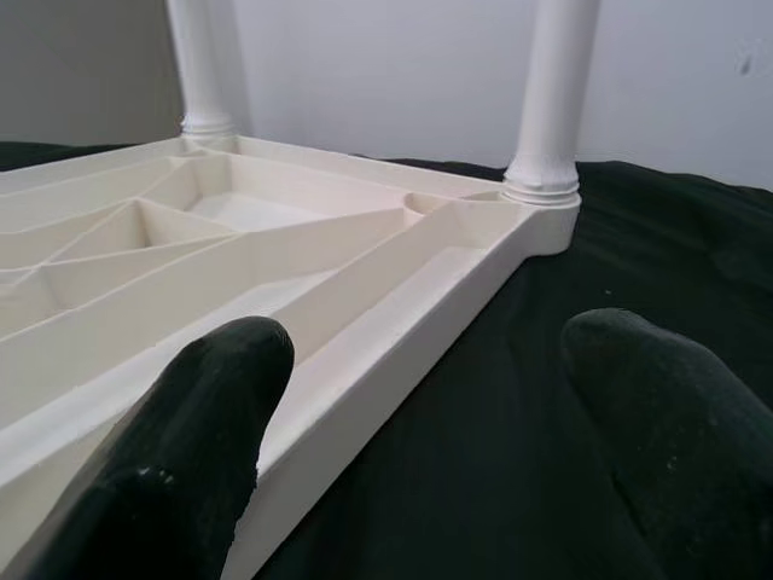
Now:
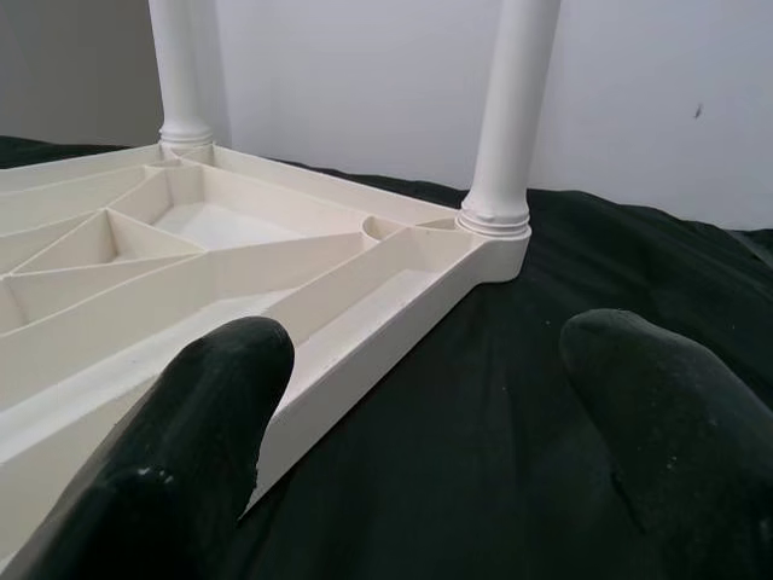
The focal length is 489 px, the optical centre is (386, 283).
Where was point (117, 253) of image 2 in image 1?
[149, 241]
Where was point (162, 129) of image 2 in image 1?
[184, 122]
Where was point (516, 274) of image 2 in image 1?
[566, 246]
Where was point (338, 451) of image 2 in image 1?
[407, 428]
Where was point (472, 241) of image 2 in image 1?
[520, 211]
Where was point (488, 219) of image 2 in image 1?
[536, 187]
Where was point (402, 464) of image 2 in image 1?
[479, 439]
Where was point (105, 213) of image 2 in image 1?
[135, 202]
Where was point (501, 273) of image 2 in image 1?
[552, 245]
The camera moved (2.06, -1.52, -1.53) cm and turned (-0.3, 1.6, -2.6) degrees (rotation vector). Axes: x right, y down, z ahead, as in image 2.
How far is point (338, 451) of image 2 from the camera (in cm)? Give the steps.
Same point in image 1: (407, 428)
Lens distortion: small
With the camera's turn undone = (407, 428) rotated by (0.3, -1.6, 2.6) degrees = (387, 426)
Disparity in x = 387 - 338 = 49 px
Pixels from centre = 387 - 386 = 1 px
Depth = (focal length × move right - pixels from centre × move ahead) / disparity = (489 × 2.06 - 1 × (-1.53)) / 49 = (1007.34 - (-1.53)) / 49 = 1008.87 / 49 = 20.6 cm
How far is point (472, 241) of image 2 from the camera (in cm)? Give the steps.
Same point in image 1: (520, 211)
Lens distortion: small
With the camera's turn undone = (520, 211) rotated by (0.3, -1.6, 2.6) degrees = (509, 215)
Disparity in x = 509 - 472 = 37 px
Pixels from centre = 509 - 386 = 123 px
Depth = (focal length × move right - pixels from centre × move ahead) / disparity = (489 × 2.06 - 123 × (-1.53)) / 37 = (1007.34 - (-188.19)) / 37 = 1195.53 / 37 = 32.3 cm
